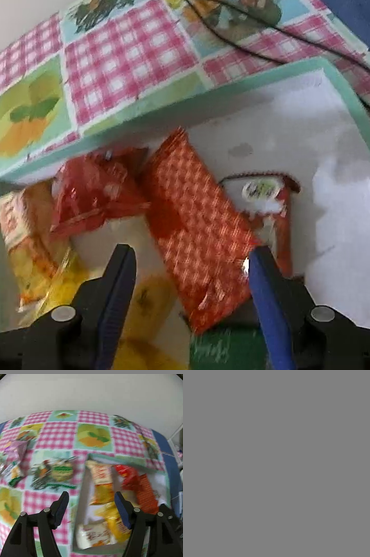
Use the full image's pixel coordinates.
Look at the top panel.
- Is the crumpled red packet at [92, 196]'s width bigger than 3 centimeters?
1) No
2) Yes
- 2) Yes
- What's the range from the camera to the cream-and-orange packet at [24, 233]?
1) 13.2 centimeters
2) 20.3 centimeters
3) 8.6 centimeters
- 2) 20.3 centimeters
